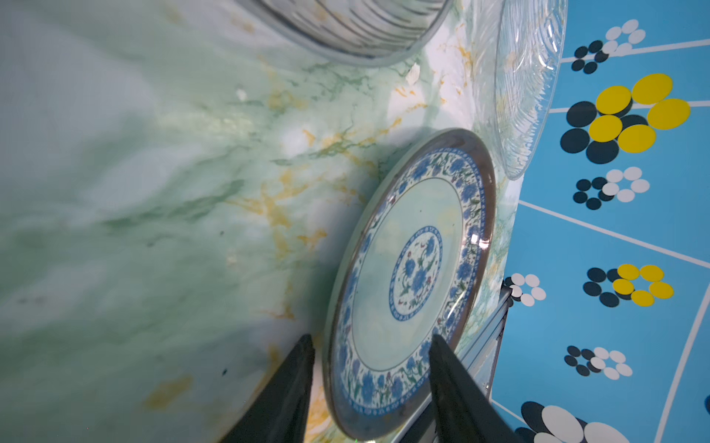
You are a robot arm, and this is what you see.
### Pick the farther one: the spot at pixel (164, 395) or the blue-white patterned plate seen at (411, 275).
blue-white patterned plate seen at (411, 275)

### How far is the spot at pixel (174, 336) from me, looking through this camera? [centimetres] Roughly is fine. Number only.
6

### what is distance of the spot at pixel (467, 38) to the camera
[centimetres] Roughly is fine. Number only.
14

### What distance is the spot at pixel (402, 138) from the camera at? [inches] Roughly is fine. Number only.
5

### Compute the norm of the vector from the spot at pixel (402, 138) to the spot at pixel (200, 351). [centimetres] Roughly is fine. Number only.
10

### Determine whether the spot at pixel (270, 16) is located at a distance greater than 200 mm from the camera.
Nope.

